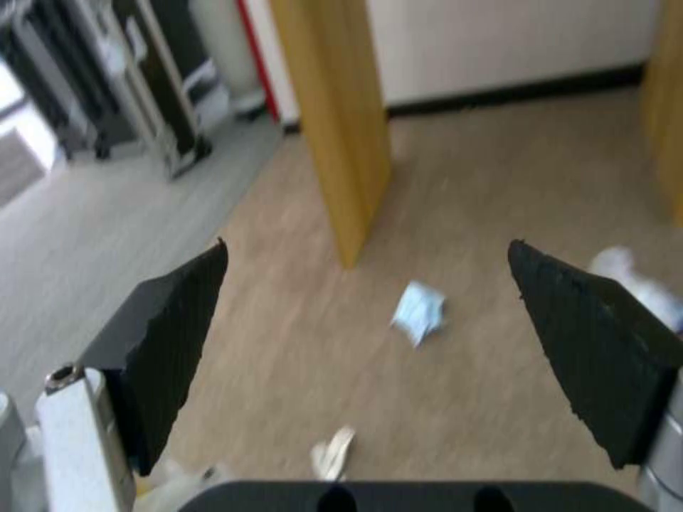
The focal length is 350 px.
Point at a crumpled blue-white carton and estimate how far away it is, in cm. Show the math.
Location: (419, 320)
Opposite edges: (397, 304), (440, 325)
Size in the image = √((440 - 397)² + (325 - 304)²) = 48 px
Physical size ≈ 9.4 cm
Depth = focal length × physical size / size in the image = 350 × 9.4 / 48 = 68.5 cm
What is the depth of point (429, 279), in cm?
76.3
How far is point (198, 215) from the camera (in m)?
1.324
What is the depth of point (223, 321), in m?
0.894
